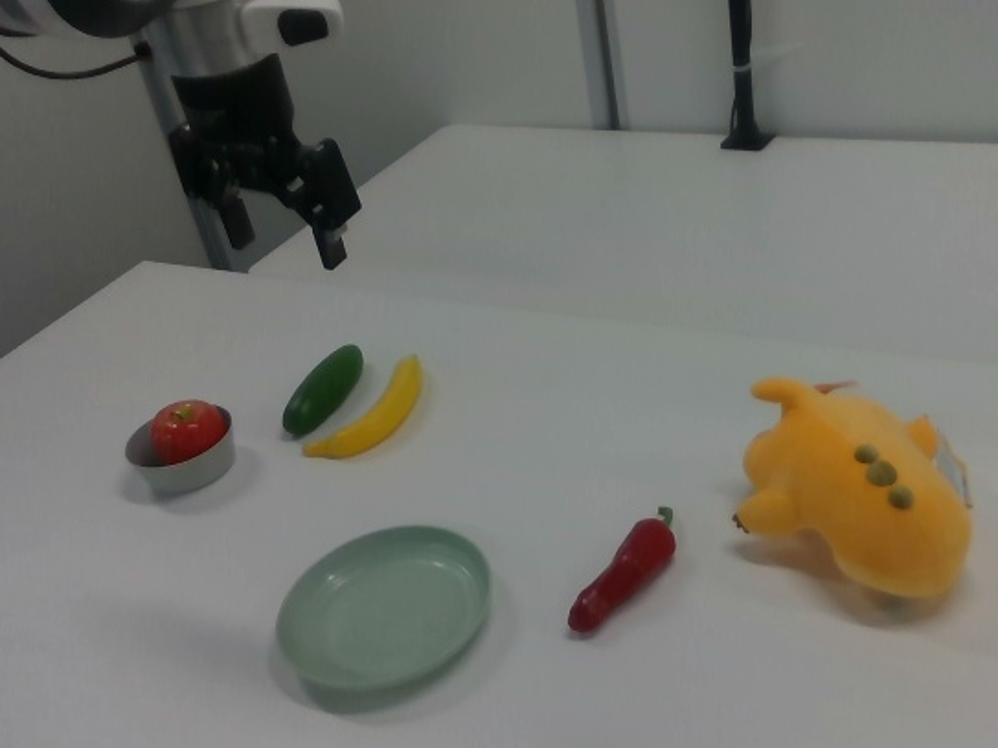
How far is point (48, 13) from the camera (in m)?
0.632
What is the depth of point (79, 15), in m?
0.634
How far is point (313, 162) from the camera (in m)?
0.793
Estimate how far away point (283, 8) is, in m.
0.747
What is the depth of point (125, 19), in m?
0.652
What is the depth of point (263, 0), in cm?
74.2
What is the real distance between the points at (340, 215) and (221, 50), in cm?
14.2
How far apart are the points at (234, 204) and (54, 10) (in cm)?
26.8
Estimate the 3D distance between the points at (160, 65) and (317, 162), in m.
0.119
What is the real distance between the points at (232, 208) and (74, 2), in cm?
26.9
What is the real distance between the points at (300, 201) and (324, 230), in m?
0.029
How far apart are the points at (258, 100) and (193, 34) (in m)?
0.064
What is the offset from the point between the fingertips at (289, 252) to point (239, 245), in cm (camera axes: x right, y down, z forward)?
-4.3, -0.7, 1.0
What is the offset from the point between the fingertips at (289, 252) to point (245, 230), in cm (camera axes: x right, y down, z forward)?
-3.9, -1.9, 1.2
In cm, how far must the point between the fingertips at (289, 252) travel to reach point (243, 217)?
4.9
